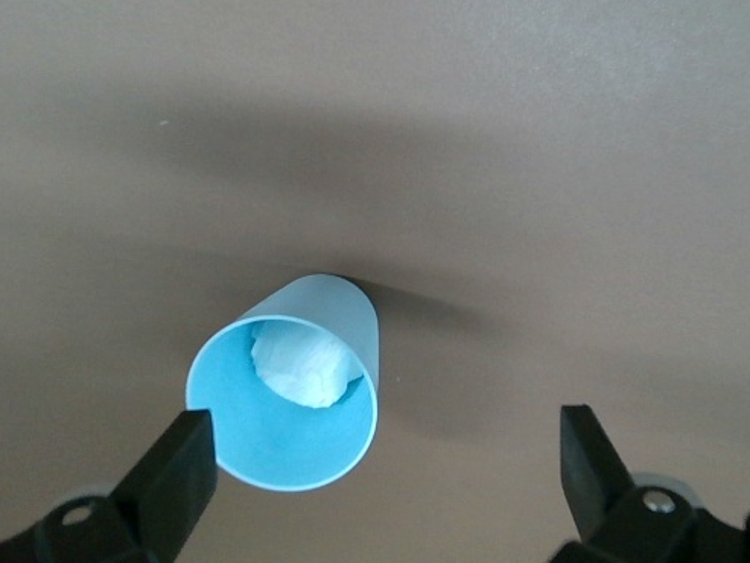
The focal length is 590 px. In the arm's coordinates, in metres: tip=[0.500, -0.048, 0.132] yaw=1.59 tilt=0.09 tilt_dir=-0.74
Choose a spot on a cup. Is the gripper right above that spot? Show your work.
Cup: at (277, 445)
Going straight down, the gripper lands at: (421, 268)
Error right in the picture: about -0.061 m
Error up in the picture: about -0.065 m
Picture right, in the arm's axes = (cos(yaw), sin(yaw)) = (cos(1.59), sin(1.59)) = (-0.019, 1.000)
Picture up, in the arm's axes = (-sin(yaw), cos(yaw)) = (-1.000, -0.019)
Move = error right * picture right + error up * picture up = -0.061 * (-0.019, 1.000) + (-0.065) * (-1.000, -0.019) = (0.066, -0.060) m
New position = tip + move = (0.500, -0.048) + (0.066, -0.060) = (0.566, -0.108) m
Distance to move = sqrt(0.066^2 + (-0.060)^2) = 0.089 m
Lined up (within 0.02 m)? 0.089 >= 0.02, so no
